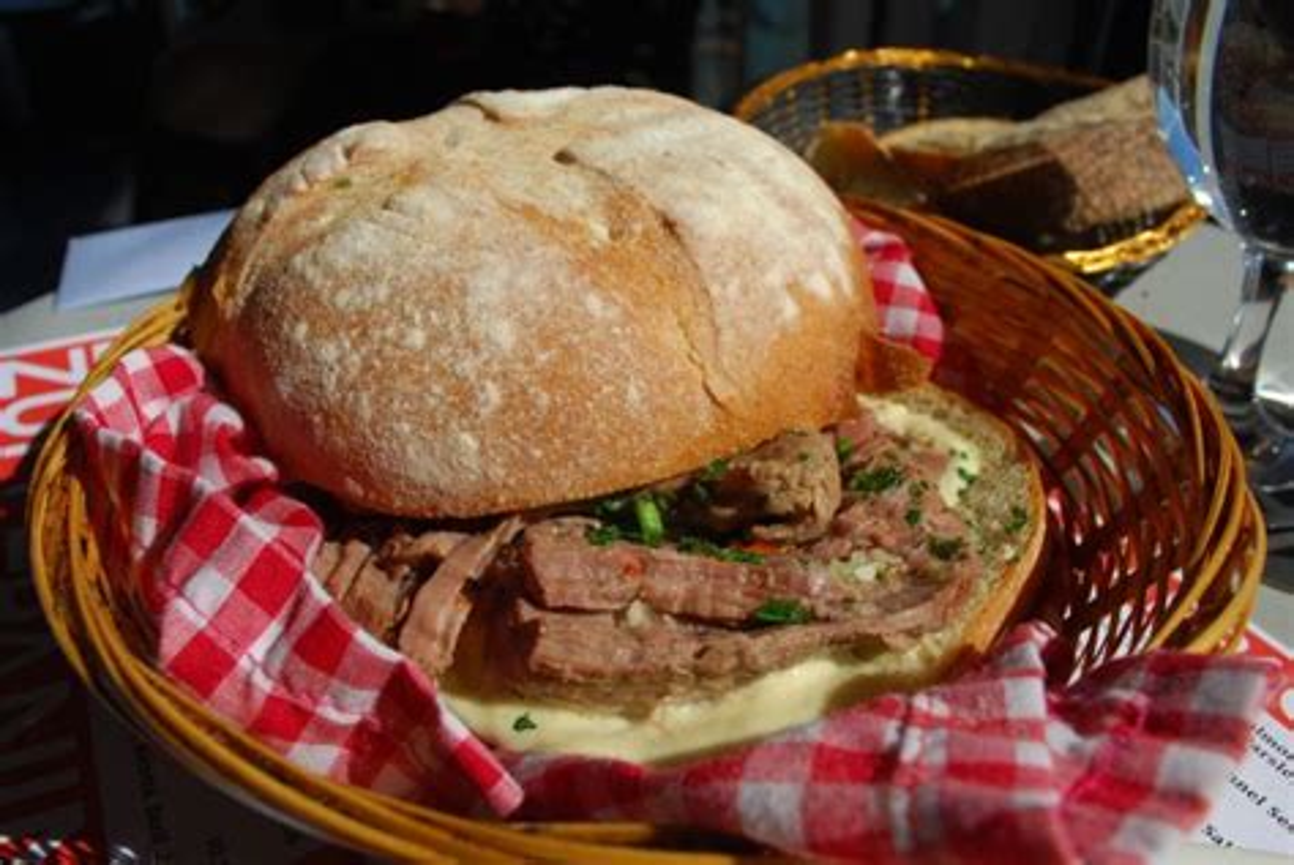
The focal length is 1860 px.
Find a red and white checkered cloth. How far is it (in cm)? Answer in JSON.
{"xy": [771, 787], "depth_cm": 29.9}
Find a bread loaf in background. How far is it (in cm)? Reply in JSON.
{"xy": [1033, 167], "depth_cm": 50.4}
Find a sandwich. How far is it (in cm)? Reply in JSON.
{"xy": [615, 424], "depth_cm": 35.6}
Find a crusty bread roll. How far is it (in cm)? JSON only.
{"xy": [530, 301], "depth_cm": 35.9}
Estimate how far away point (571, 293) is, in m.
0.361
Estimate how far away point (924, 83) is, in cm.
60.9
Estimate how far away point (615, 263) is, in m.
0.367
